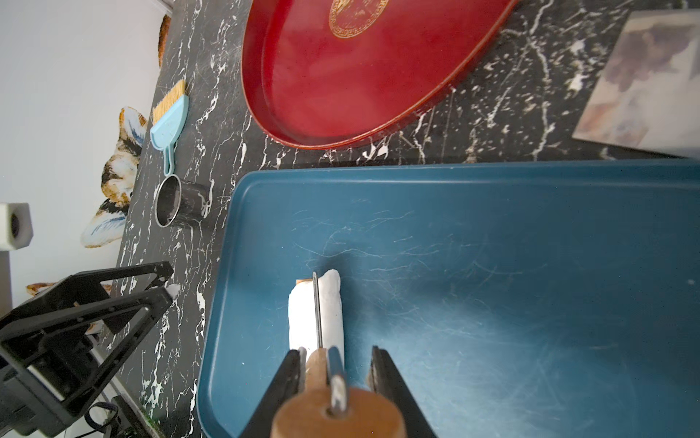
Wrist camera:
From the camera, the point at <293, 216> is more distant than the point at <568, 139> by ninety-eight millimetres.
The estimated depth of the point at <60, 85> from the camera is four hundred seventy-seven millimetres.
The real-world distance between the point at <467, 236> and the point at <527, 334> is approximately fifty-nine millimetres.
Of the point at <220, 78> and the point at <527, 334>, the lower depth value goes to the point at <527, 334>.
The distance between the lens and the point at <119, 353> is one hundred ninety-three millimetres.
The depth of the point at <467, 236> is one hundred sixty millimetres.
Going straight from the point at <293, 216> to the point at <119, 353> covers one hundred seventy-one millimetres.
